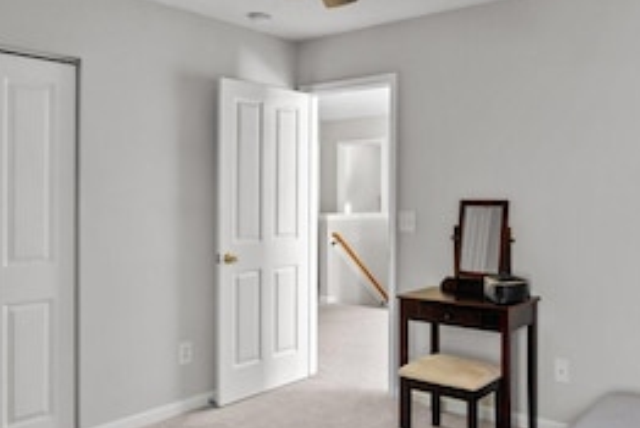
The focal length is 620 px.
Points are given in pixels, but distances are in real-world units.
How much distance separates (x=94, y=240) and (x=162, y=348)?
0.76 meters

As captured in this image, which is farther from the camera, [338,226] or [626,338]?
[338,226]

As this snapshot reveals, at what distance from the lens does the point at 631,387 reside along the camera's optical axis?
2.91 m

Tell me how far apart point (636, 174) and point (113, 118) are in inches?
110

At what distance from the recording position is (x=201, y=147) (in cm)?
404

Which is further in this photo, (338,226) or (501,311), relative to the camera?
(338,226)

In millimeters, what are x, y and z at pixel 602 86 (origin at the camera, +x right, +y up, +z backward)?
(1463, 656, -2989)

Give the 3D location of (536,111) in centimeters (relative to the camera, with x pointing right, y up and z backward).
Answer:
(120, 57, -326)

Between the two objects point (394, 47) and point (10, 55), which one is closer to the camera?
point (10, 55)

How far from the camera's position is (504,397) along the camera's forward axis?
9.82 ft

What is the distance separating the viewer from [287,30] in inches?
168

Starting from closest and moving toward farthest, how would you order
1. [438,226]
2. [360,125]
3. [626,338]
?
[626,338] → [438,226] → [360,125]

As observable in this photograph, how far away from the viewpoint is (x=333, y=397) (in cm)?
408

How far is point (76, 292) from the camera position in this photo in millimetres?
3548

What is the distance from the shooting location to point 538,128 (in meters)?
3.25

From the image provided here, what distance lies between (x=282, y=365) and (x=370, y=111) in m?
4.03

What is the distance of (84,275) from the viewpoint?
356 centimetres

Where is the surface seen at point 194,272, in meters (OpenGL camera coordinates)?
(-0.73, -0.36, -4.02)

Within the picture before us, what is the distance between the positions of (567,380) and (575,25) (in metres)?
1.88

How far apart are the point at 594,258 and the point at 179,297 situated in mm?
2433

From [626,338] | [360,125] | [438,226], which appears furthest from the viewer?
[360,125]

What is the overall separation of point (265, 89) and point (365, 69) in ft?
2.19

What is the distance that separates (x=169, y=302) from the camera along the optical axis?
3.91 meters
